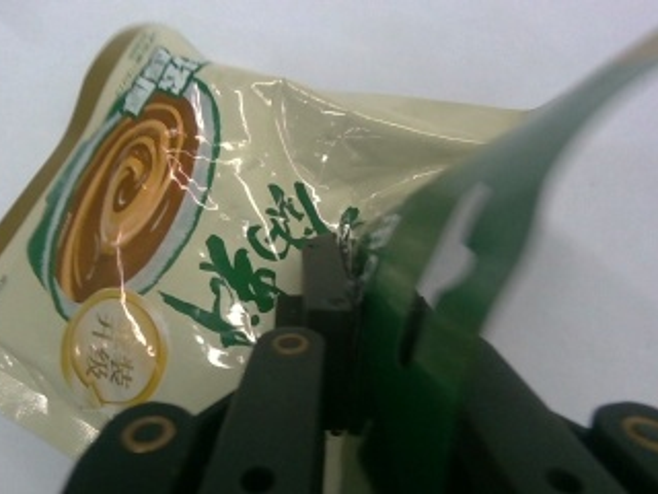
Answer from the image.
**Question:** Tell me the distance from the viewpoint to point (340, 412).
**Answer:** 81mm

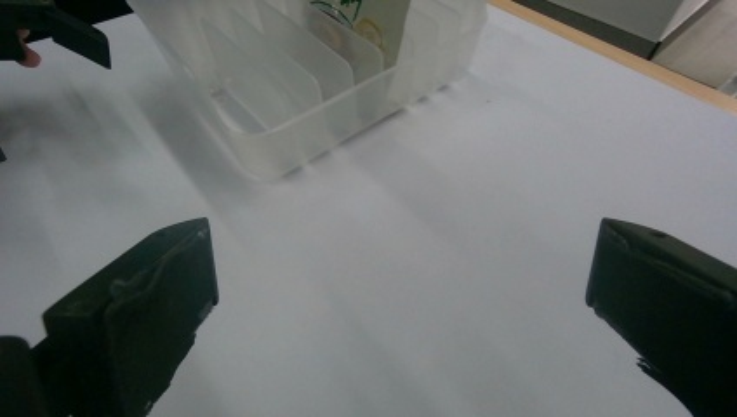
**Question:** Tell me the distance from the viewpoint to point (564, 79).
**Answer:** 328mm

